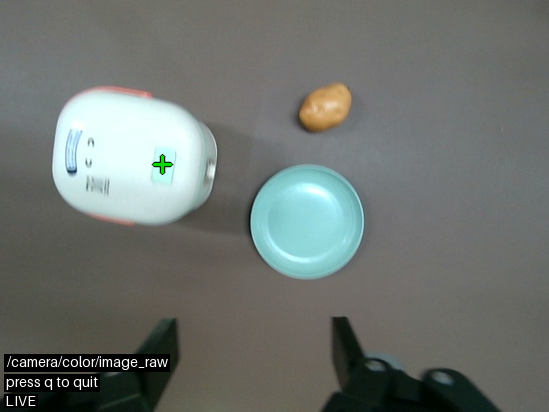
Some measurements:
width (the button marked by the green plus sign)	0.026m
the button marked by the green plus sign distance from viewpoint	0.409m
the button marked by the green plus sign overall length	0.046m
